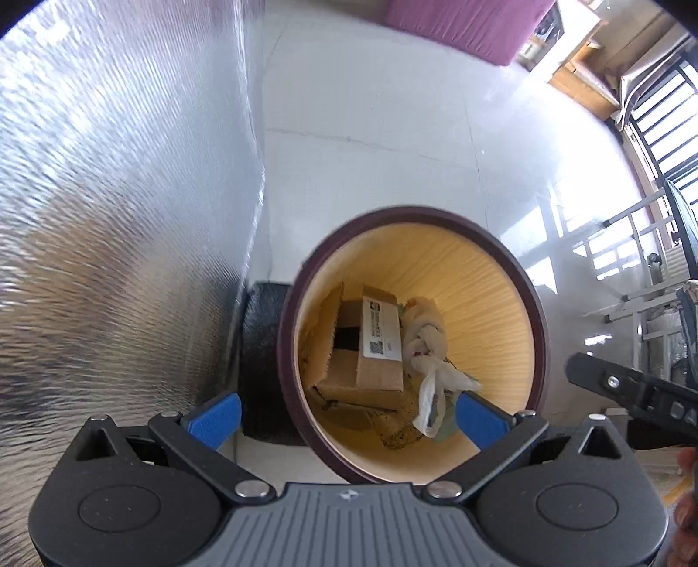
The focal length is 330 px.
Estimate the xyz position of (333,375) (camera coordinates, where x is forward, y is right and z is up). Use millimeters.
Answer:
(302, -14, -55)

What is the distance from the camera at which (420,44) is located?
1108 millimetres

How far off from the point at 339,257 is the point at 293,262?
504 millimetres

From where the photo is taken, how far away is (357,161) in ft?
2.842

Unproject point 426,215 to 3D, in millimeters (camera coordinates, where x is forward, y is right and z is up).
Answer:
(275, 69, 89)

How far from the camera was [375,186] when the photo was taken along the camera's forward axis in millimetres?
860

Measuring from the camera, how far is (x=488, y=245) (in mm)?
286

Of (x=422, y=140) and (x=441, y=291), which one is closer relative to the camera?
(x=441, y=291)

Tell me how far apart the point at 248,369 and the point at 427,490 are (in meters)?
0.450

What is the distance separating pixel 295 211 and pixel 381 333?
0.573 m

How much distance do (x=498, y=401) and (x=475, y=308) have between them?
0.110 meters

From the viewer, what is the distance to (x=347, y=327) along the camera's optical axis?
33.6 centimetres

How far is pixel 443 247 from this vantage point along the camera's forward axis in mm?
312

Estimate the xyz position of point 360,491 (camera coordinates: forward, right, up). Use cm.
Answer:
(6.2, 0.3, -3.7)

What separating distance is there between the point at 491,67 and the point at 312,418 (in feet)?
6.041

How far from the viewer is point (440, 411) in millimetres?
311

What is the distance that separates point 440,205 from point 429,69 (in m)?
0.751

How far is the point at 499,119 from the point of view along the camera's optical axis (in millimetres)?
1082

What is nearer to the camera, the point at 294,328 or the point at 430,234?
the point at 294,328

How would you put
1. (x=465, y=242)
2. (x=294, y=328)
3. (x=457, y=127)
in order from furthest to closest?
(x=457, y=127)
(x=465, y=242)
(x=294, y=328)

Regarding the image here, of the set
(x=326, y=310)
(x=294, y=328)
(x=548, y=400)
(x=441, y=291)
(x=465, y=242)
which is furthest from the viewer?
(x=548, y=400)

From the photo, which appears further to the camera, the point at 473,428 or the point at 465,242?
the point at 465,242

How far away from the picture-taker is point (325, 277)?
11.50 inches
